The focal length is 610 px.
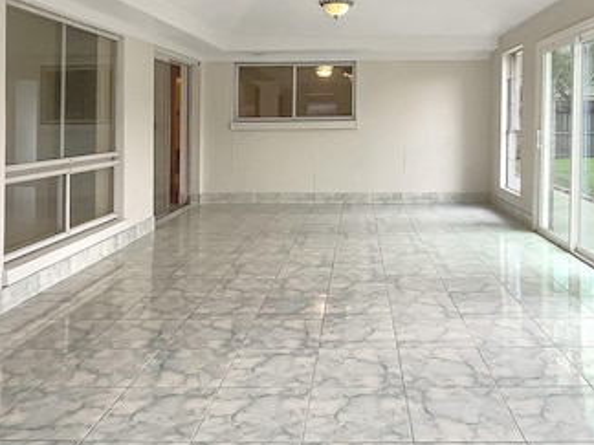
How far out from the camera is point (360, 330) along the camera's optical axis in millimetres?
3733

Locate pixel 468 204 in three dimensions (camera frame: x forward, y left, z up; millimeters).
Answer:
(9181, -2632, 286)

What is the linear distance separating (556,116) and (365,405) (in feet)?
15.7

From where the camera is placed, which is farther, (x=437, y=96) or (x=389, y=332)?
(x=437, y=96)

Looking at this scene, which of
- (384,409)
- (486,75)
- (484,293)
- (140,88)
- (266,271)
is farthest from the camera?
(486,75)

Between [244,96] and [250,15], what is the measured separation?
6.07 ft

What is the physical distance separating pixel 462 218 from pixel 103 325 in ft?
17.0

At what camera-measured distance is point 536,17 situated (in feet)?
21.6

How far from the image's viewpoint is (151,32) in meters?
6.63

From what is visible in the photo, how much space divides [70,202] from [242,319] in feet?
7.79

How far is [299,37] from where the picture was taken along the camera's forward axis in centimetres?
846

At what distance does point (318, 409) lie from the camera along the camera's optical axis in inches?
107

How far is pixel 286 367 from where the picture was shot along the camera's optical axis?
320 centimetres

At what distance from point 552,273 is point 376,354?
2381mm

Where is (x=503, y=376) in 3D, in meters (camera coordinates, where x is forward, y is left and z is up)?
(2.99, -1.02, -0.75)

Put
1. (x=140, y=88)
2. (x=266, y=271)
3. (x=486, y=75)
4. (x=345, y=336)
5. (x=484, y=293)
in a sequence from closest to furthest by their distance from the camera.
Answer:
(x=345, y=336)
(x=484, y=293)
(x=266, y=271)
(x=140, y=88)
(x=486, y=75)

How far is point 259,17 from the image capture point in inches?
310

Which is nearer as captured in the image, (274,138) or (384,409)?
(384,409)

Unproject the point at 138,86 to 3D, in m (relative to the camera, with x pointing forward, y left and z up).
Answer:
(6.64, 1.67, 1.46)

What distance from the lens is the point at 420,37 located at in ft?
27.9

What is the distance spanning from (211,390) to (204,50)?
630 centimetres

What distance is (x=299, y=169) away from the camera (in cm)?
954

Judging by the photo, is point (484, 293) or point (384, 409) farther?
point (484, 293)
